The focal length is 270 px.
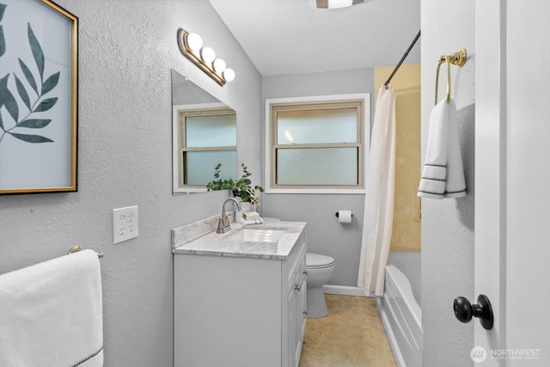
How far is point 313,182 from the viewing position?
10.0 feet

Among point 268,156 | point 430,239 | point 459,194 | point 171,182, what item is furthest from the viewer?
point 268,156

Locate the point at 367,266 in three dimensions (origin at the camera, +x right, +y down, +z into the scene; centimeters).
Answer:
(86, 76, 252)

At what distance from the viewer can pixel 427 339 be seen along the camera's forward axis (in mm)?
1043

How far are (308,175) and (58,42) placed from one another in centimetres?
253

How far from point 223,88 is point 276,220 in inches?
53.9

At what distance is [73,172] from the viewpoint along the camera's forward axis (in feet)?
2.70

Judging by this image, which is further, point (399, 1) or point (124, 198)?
point (399, 1)

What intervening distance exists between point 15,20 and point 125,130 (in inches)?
17.2

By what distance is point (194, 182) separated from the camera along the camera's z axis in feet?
5.25

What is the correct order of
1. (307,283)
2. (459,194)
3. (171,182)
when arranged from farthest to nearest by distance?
(307,283), (171,182), (459,194)

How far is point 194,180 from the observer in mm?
1602

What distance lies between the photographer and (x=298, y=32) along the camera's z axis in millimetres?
2186

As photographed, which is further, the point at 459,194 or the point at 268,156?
the point at 268,156

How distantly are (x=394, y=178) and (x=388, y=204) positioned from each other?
242 millimetres

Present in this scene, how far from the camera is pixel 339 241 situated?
2893mm

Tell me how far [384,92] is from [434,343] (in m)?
2.18

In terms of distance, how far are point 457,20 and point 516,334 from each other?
827 mm

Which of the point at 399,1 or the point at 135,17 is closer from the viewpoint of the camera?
the point at 135,17

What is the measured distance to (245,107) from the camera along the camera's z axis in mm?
2514

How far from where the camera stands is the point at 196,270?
1.34 metres

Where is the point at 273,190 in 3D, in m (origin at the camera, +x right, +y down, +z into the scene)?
(-0.01, 0.08, 3.04)

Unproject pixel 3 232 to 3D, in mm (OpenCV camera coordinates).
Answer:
(-665, 120, 665)
